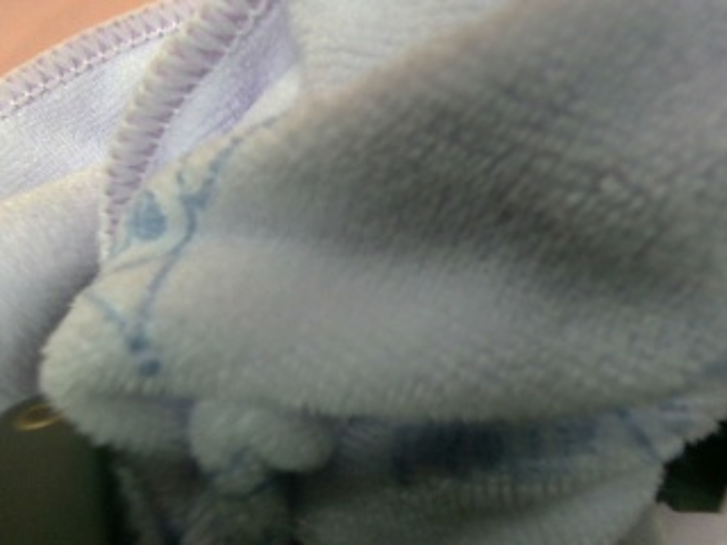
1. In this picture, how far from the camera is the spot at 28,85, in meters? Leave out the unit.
0.116
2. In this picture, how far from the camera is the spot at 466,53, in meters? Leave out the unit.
0.048
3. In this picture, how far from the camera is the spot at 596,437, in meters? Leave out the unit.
0.063
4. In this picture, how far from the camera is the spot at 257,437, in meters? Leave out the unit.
0.063
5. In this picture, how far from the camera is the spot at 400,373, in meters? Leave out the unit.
0.056
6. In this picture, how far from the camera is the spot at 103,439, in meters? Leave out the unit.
0.065
